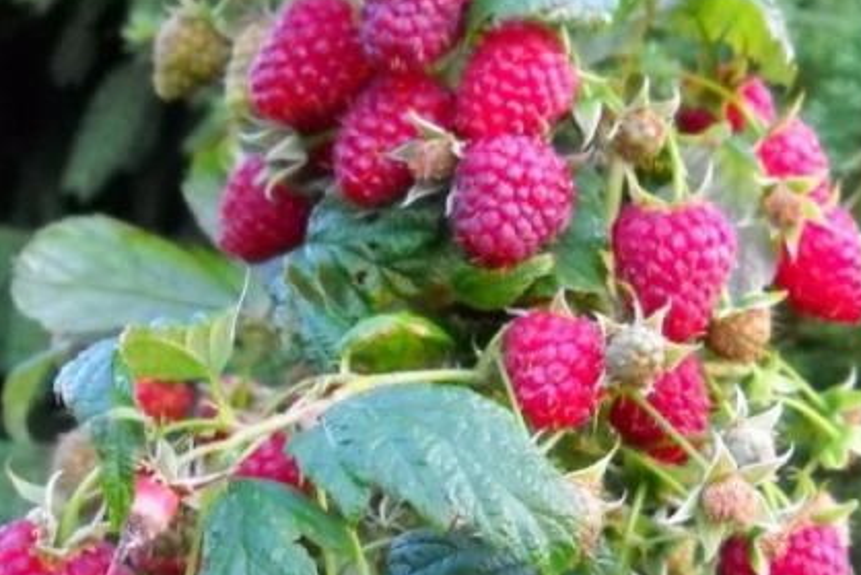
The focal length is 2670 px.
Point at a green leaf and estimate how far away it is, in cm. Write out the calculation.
Pixel: (445, 468)
Edges: (318, 421), (579, 518)
Size in pixels = sqrt((579 - 318)^2 + (518 - 421)^2) = 278 px
Physical size: about 4.1 cm
Depth = focal length * physical size / size in pixels = 2670 * 4.1 / 278 = 39.4 cm
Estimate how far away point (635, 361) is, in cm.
41.8
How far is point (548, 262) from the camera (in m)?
0.430
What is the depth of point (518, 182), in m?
0.424
